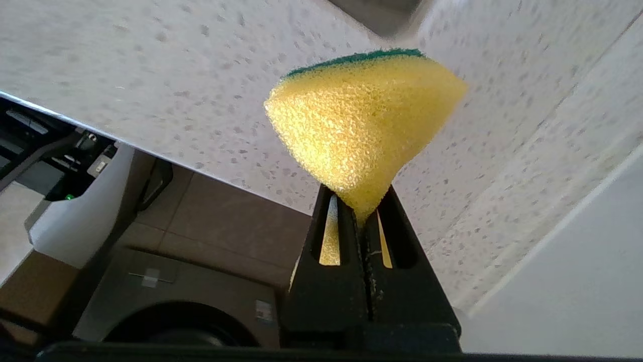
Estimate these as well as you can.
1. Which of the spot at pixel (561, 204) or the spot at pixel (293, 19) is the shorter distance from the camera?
spot at pixel (293, 19)
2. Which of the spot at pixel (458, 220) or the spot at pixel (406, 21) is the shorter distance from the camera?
spot at pixel (406, 21)
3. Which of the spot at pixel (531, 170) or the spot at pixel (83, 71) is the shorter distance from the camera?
spot at pixel (83, 71)
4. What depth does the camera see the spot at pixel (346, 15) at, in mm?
148
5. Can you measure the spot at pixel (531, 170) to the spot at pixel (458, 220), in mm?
54
